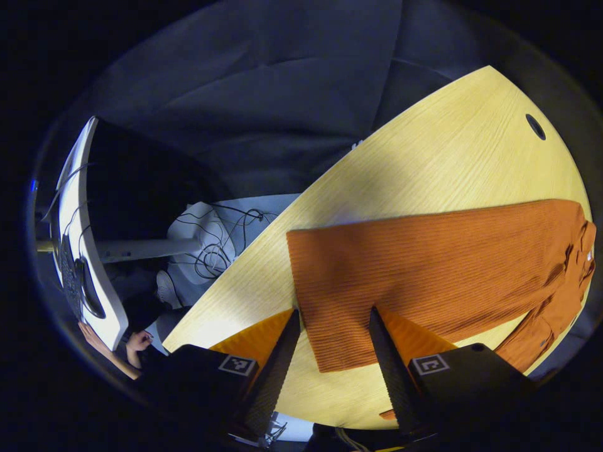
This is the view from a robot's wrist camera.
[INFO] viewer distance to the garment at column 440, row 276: 12 centimeters
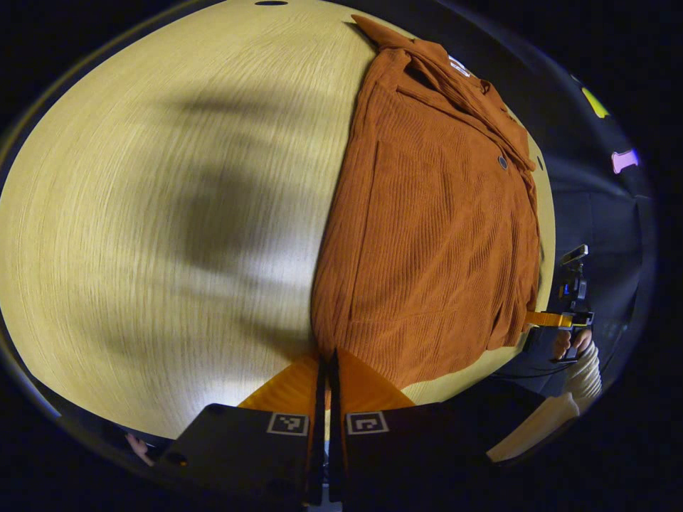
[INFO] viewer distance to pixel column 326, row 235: 14 centimeters
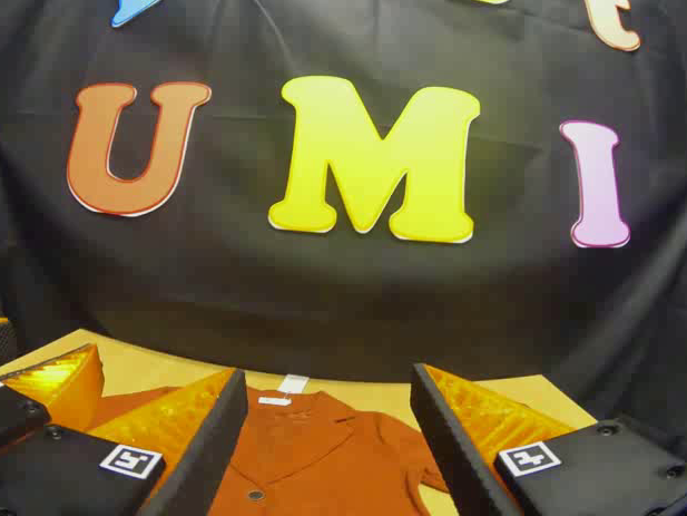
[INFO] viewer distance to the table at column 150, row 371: 62 centimeters
